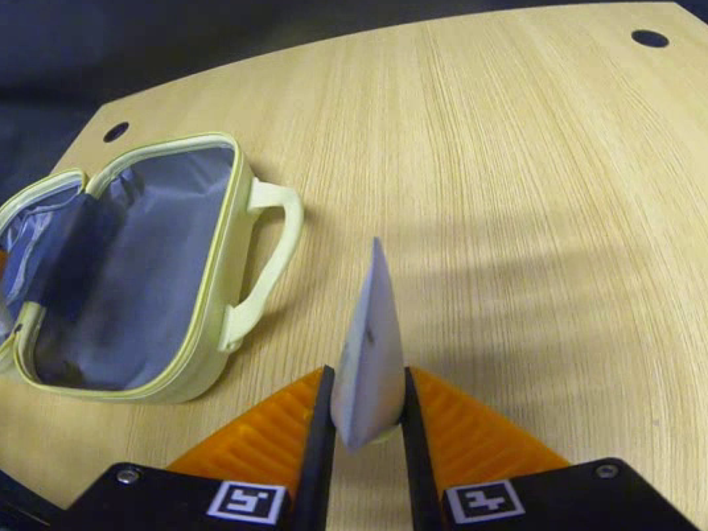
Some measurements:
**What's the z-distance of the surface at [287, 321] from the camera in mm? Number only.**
339

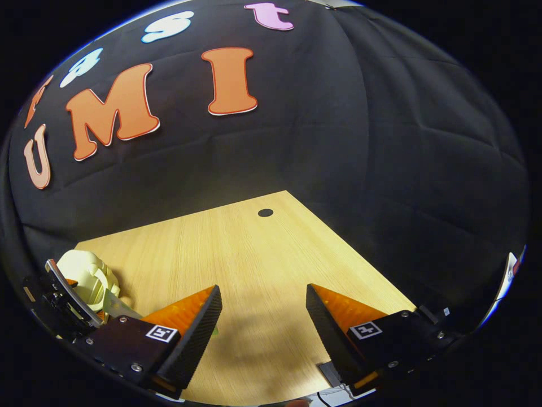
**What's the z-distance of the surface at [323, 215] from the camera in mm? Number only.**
816

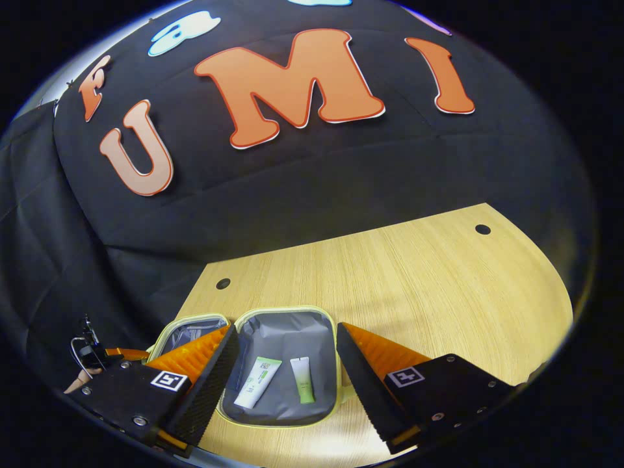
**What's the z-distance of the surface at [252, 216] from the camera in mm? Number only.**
557

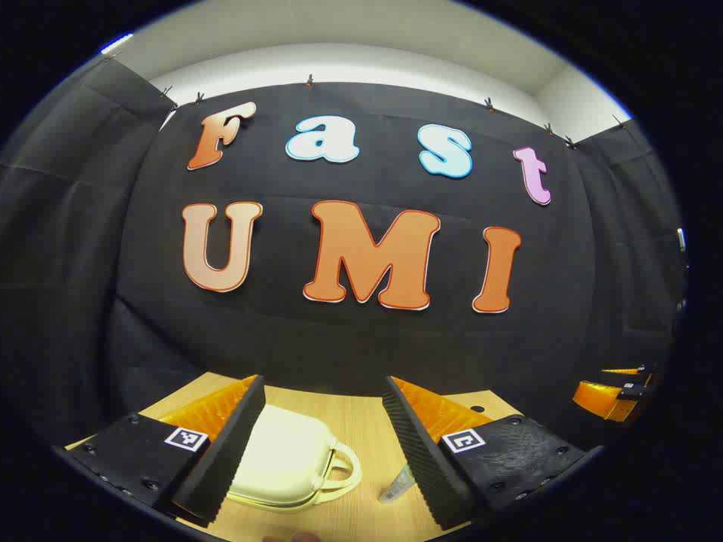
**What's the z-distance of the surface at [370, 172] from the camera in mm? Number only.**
706

